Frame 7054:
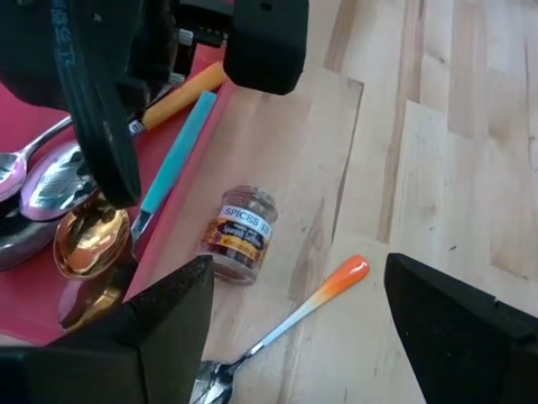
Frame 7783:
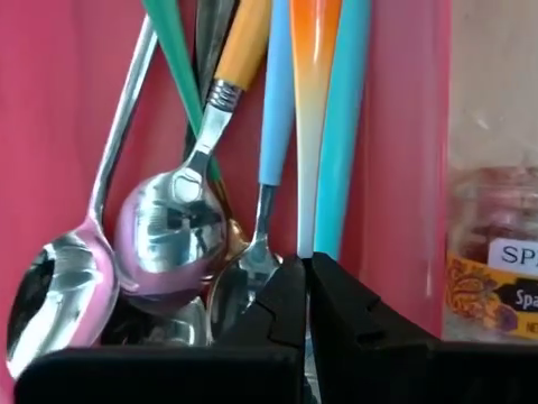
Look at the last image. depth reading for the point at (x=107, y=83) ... 0.150 m
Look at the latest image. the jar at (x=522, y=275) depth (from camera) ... 0.098 m
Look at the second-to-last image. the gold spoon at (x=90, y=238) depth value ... 0.209 m
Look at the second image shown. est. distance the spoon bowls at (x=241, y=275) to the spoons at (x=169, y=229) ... 0.031 m
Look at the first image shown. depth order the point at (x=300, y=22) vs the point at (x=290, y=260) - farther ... The point at (x=290, y=260)
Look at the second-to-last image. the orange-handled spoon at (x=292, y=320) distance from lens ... 0.236 m
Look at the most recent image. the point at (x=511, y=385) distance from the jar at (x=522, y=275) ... 0.077 m
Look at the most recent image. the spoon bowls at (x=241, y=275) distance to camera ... 0.135 m
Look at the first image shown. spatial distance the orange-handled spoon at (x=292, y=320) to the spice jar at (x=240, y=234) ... 0.070 m
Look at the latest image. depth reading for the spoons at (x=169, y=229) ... 0.130 m
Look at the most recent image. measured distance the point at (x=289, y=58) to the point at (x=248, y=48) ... 0.016 m
